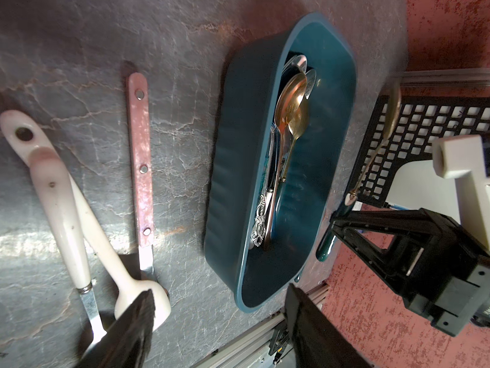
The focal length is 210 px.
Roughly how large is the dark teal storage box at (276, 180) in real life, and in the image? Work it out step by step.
Real size ≈ 22.7 cm
Edge pixels: (258, 308), (299, 20)
Size in the image = sqrt((299 - 258)^2 + (308 - 20)^2) = 291 px
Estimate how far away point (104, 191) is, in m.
0.141
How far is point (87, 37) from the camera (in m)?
0.113
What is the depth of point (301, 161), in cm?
27.9
